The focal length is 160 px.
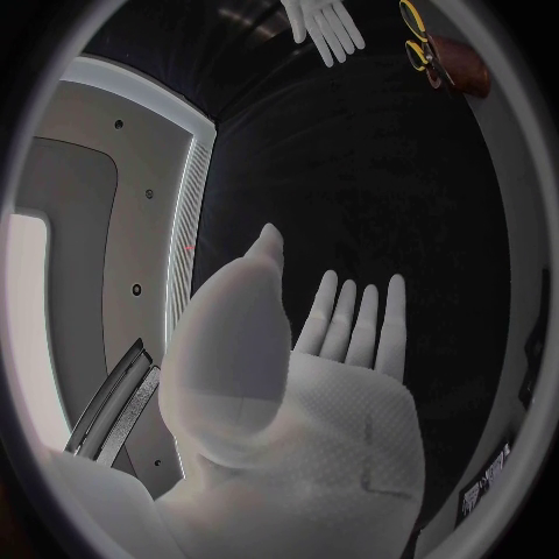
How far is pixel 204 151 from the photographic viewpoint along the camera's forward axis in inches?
48.89

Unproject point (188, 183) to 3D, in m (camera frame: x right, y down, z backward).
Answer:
(-0.872, -0.735, -1.214)

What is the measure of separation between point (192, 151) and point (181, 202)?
0.419 metres

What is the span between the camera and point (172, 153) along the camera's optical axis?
1067mm

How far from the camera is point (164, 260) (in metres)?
1.207

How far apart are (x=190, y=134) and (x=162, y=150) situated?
0.331 metres

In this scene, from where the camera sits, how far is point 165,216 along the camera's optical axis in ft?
3.803

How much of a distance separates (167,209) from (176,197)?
5.16 inches

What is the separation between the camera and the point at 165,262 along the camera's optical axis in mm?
1214

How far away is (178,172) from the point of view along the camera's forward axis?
1.169 m

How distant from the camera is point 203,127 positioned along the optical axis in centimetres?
114.6

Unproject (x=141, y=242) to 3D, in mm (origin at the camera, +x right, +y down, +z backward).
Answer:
(-1160, -255, -986)

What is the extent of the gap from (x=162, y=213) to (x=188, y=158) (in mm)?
490

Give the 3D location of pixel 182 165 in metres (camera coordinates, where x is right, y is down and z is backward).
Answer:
(-0.950, -0.889, -1.179)

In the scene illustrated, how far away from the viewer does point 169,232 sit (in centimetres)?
121.5

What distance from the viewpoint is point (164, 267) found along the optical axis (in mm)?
1210
